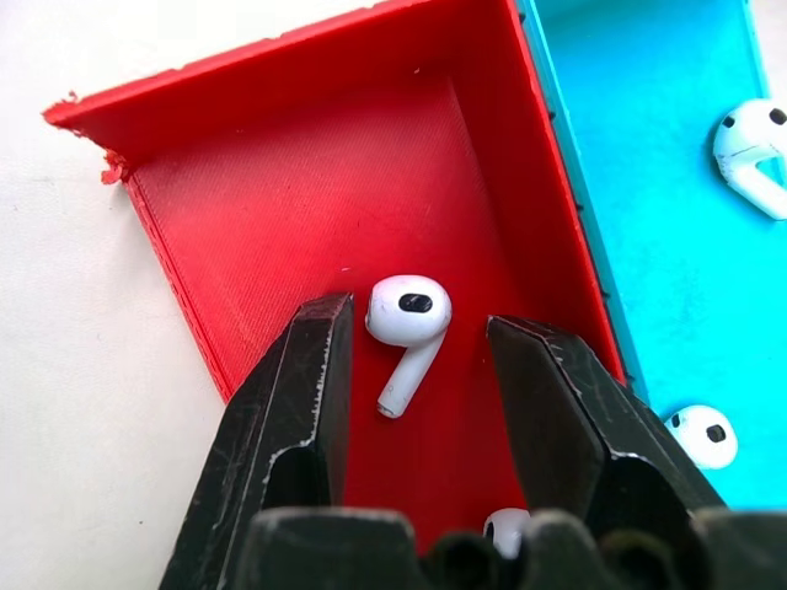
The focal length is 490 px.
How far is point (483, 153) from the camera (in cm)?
10.5
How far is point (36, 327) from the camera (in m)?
0.10
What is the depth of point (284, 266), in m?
0.10
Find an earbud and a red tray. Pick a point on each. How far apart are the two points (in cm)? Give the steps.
Earbud: pixel (408, 314), depth ≈ 9.8 cm
Red tray: pixel (353, 150), depth ≈ 10.5 cm
Gap in the image plane ≈ 3.7 cm
Depth gap = 10.5 − 9.8 = 0.7 cm
Distance = √(gap in the image plane² + depth gap²) = √(3.7² + 0.7²) = 3.8 cm
